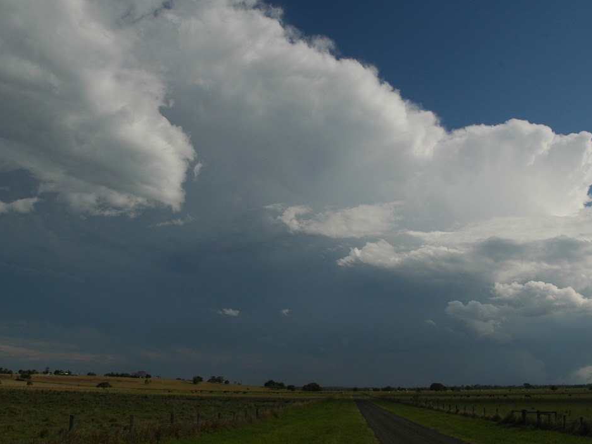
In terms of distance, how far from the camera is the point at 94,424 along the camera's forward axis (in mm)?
29416

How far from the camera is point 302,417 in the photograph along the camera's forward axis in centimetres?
4108

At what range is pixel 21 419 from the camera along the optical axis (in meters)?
30.5

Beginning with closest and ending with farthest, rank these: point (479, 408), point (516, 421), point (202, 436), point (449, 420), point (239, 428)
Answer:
point (202, 436), point (239, 428), point (516, 421), point (449, 420), point (479, 408)

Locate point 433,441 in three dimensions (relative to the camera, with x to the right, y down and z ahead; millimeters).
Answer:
(7762, 12396, 23274)

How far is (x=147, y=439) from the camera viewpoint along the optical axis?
17550 millimetres

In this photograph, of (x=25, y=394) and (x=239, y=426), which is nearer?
(x=239, y=426)

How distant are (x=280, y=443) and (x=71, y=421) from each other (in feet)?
34.1

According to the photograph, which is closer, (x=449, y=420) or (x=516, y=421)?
(x=516, y=421)

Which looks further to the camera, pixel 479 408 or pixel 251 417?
pixel 479 408

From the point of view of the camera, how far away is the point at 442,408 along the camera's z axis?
5503cm

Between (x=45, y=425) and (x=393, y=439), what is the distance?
74.8 ft

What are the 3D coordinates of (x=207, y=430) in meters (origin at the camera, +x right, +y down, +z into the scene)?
(-4.83, 11.48, 22.72)

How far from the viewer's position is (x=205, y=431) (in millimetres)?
22358

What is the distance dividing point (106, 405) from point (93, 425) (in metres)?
27.0

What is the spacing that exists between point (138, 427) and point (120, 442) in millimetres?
2374

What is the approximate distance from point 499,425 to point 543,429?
4739mm

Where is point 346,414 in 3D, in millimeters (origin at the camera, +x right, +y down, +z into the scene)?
(5670, 21543, 46057)

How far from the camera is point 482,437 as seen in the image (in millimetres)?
25291

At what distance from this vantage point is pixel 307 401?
262 ft

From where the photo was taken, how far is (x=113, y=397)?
73.5 m

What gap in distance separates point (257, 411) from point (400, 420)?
14876 millimetres

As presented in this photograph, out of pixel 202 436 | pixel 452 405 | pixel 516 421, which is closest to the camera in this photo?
pixel 202 436
